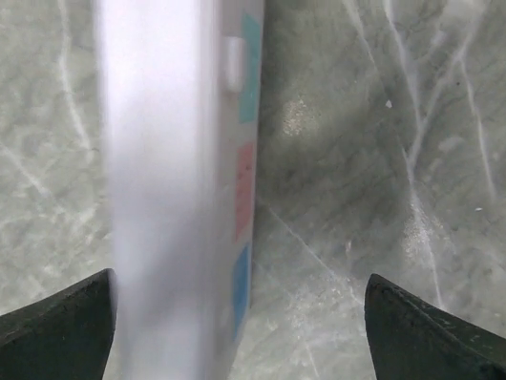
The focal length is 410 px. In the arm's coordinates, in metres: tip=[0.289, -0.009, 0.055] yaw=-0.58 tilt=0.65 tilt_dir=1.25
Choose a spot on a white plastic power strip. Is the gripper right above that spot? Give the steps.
White plastic power strip: pixel (179, 52)
Spot straight below the gripper: (241, 280)
Offset right in the picture ~ -0.006 m
Offset up in the picture ~ 0.071 m
Picture right, in the arm's axes = (cos(yaw), sin(yaw)) = (cos(-0.58), sin(-0.58)) = (0.836, -0.548)
Picture up, in the arm's axes = (-sin(yaw), cos(yaw)) = (0.548, 0.836)
Move = offset right * picture right + offset up * picture up = -0.006 * (0.836, -0.548) + 0.071 * (0.548, 0.836) = (0.034, 0.063) m
New position = tip + move = (0.289, -0.009) + (0.034, 0.063) = (0.323, 0.054) m
Distance to move = sqrt(0.034**2 + 0.063**2) = 0.072 m
Lined up (within 0.02 m)? 0.072 >= 0.02, so no
